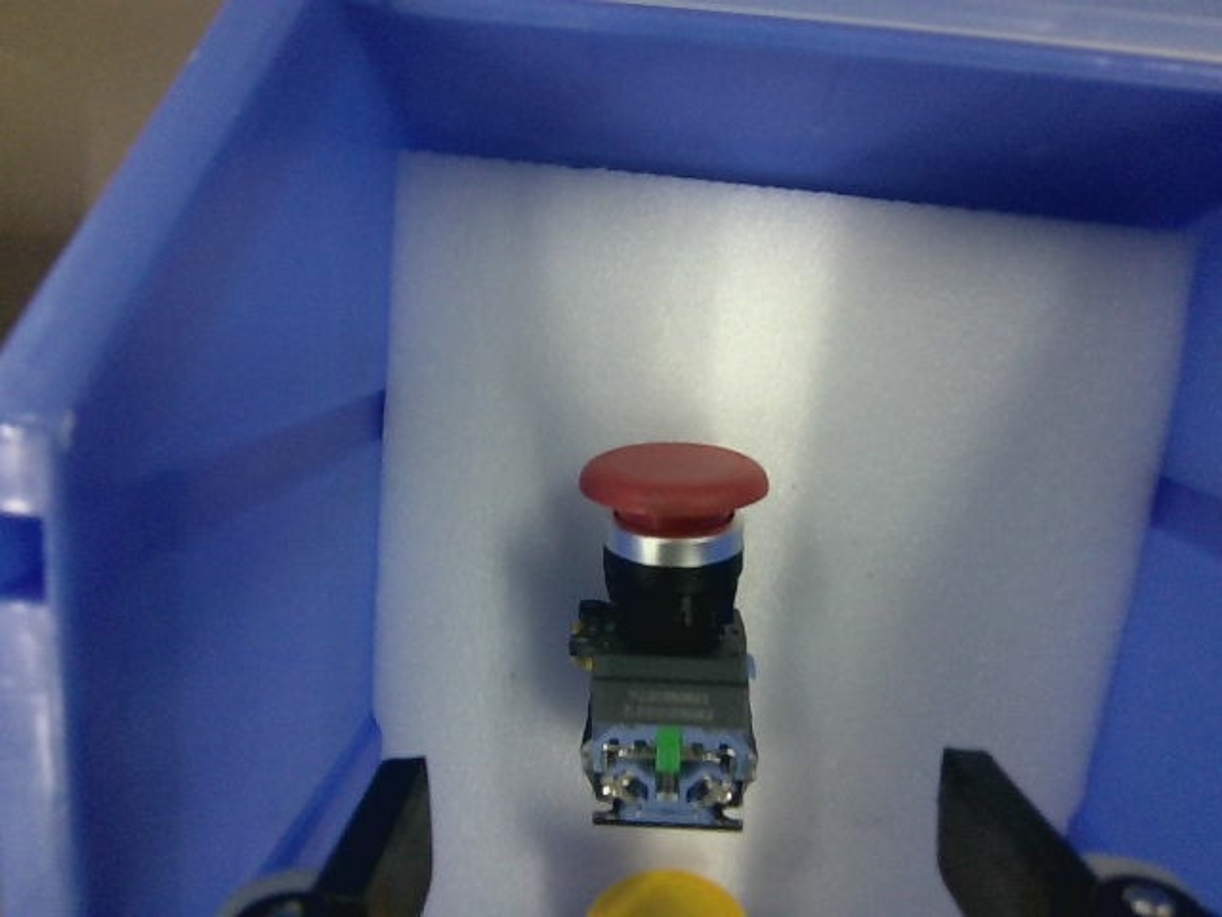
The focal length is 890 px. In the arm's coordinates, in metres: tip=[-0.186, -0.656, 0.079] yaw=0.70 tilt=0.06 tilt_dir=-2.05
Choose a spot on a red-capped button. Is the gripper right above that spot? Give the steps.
Red-capped button: at (663, 488)
Spot straight below the gripper: (678, 724)
Gap right in the image ~ -0.002 m
Gap up in the image ~ 0.050 m
Image right, in the arm's axes = (cos(yaw), sin(yaw)) = (cos(0.70), sin(0.70)) = (0.765, 0.644)
Image up, in the arm's axes = (-sin(yaw), cos(yaw)) = (-0.644, 0.765)
Move = gap right * image right + gap up * image up = -0.002 * (0.765, 0.644) + 0.050 * (-0.644, 0.765) = (-0.034, 0.037) m
Goal = tip + move = (-0.186, -0.656) + (-0.034, 0.037) = (-0.220, -0.619) m
Distance to move = sqrt((-0.034)**2 + 0.037**2) = 0.050 m
Lined up (within 0.02 m)? 0.050 >= 0.02, so no
